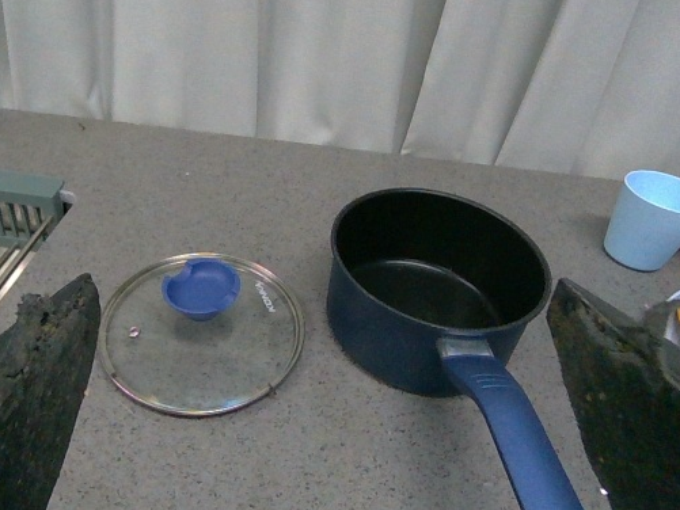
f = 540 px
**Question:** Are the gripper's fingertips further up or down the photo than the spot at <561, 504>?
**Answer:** up

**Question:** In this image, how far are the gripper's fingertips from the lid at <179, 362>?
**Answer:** 34.8 centimetres

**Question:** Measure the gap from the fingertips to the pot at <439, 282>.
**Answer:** 43.9 centimetres

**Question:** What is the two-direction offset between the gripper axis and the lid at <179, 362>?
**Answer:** left by 7.9 centimetres, down by 25.7 centimetres

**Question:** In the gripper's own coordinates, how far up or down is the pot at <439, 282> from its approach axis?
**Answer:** down by 25.9 centimetres

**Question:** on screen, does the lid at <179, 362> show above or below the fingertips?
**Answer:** below

